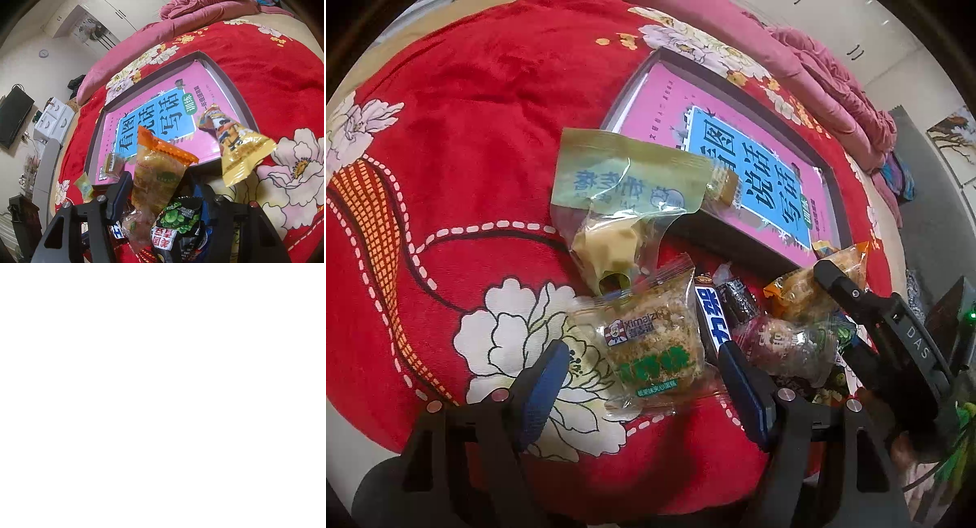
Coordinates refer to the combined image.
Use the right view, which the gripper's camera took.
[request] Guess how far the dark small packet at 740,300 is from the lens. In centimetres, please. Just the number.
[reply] 14.8
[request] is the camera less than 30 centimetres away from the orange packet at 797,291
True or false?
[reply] True
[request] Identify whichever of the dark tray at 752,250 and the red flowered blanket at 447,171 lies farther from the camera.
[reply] dark tray
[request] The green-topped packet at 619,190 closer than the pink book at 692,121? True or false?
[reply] True
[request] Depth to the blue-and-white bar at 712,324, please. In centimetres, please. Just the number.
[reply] 13.6
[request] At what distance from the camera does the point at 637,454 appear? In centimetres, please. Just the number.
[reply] 11.1
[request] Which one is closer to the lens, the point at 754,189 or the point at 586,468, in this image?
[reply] point at 586,468
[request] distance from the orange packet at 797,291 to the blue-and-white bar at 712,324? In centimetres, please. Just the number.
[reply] 7.7
